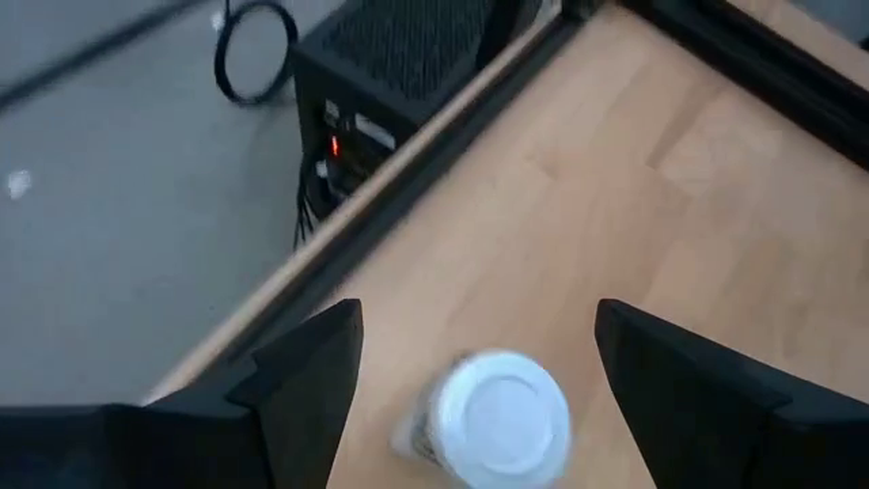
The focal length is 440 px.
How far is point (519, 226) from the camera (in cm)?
29.6
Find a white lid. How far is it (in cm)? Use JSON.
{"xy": [503, 414], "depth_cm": 13.9}
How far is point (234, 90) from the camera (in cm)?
123.2
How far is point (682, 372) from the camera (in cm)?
7.4
